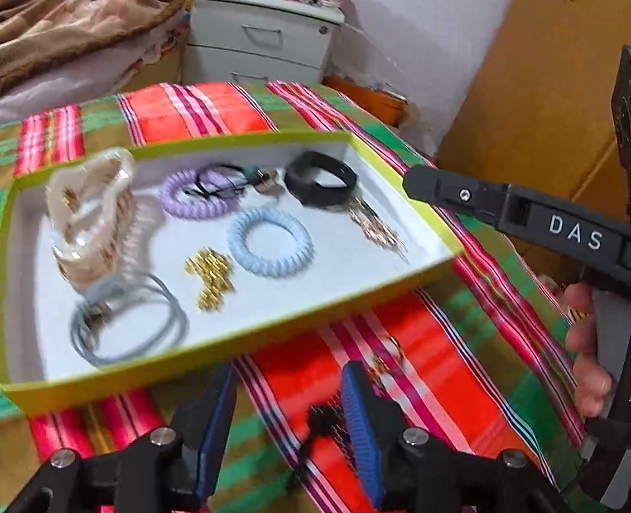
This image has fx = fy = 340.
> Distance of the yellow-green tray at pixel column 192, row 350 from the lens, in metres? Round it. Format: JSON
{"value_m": 0.13}
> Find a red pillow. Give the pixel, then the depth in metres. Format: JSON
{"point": null, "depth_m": null}
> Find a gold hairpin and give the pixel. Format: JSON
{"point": [374, 228]}
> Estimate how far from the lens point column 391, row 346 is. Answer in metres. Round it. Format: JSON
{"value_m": 0.20}
